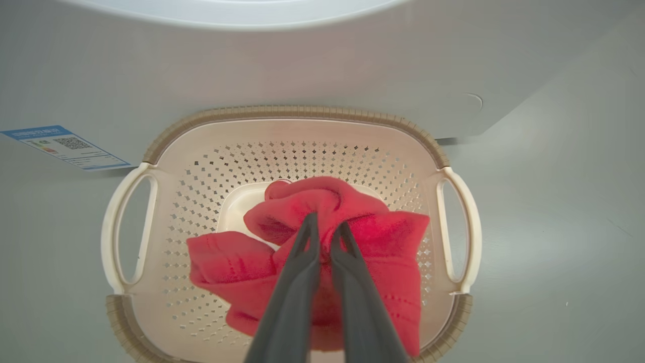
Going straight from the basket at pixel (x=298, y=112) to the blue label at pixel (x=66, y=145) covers 0.238 metres.
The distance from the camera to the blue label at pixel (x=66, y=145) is 0.241 metres.
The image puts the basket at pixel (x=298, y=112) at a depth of 0.225 metres.
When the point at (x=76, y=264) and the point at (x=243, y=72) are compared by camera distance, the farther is the point at (x=76, y=264).
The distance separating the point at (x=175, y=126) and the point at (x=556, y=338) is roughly 0.498 metres.
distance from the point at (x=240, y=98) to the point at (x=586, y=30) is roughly 0.285 metres
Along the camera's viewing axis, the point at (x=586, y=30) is 0.179 metres out.
